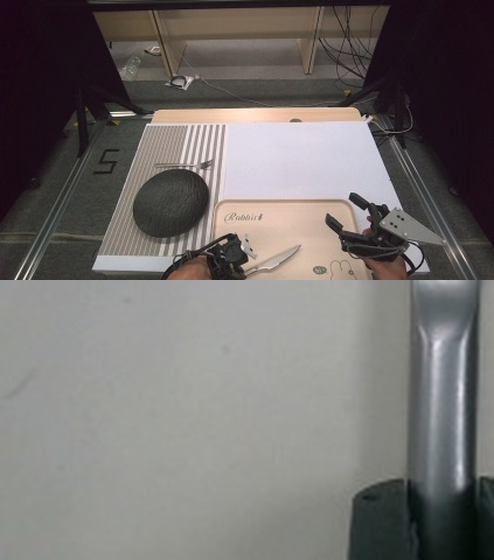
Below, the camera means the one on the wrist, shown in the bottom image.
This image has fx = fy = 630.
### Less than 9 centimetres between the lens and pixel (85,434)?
no

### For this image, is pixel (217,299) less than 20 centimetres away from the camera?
yes

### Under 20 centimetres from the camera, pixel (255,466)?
yes

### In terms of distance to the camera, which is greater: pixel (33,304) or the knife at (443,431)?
It's pixel (33,304).

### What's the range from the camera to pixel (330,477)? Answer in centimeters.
It's roughly 11.7 centimetres from the lens.

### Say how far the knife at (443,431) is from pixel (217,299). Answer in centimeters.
Estimated: 5.1 centimetres.

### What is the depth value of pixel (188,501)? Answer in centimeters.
Close to 11.8 centimetres.

